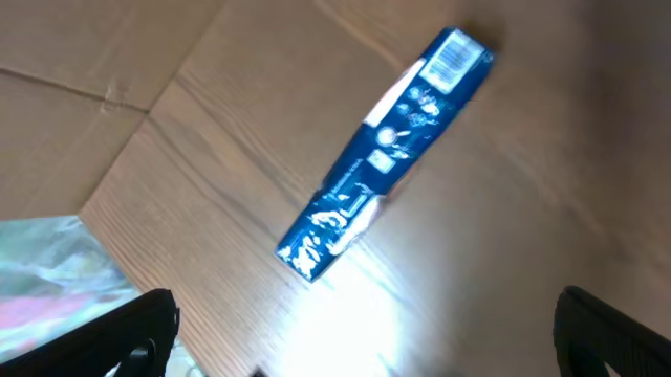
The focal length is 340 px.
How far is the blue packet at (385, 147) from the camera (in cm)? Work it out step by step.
True size ≈ 26.1 cm
Edge pixels: (291, 266), (472, 39)
Apparent size = √((472 − 291)² + (266 − 39)²) = 290 px
Depth = focal length × true size ÷ apparent size = 340 × 26.1 ÷ 290 = 30.6 cm
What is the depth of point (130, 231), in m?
0.485
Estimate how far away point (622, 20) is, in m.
0.321
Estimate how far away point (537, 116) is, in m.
0.341
